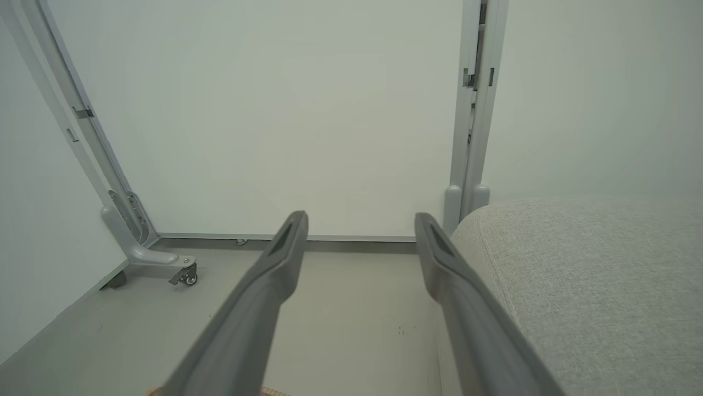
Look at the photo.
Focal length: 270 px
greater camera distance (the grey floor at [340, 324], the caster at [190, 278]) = the caster
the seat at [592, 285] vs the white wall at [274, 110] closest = the seat
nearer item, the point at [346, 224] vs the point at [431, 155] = the point at [431, 155]
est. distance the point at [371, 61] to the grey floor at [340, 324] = 59.3 cm
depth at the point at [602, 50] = 49.4 cm
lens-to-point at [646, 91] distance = 50.9 cm
